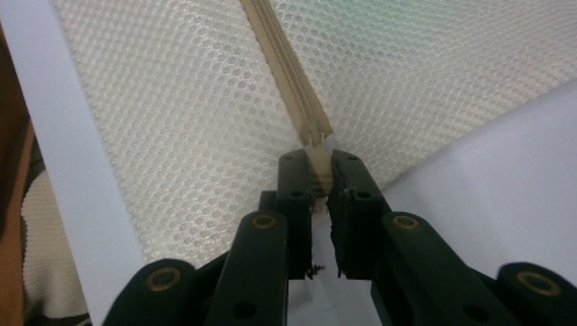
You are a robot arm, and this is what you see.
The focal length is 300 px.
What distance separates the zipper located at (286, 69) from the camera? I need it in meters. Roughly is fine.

approximately 0.11 m

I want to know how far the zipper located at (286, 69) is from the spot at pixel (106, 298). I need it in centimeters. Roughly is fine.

approximately 12 cm

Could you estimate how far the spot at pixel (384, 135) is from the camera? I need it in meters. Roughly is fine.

approximately 0.13 m

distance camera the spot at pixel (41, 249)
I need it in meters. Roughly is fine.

approximately 0.18 m

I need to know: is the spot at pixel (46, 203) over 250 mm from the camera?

no

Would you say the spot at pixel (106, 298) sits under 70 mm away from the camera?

no

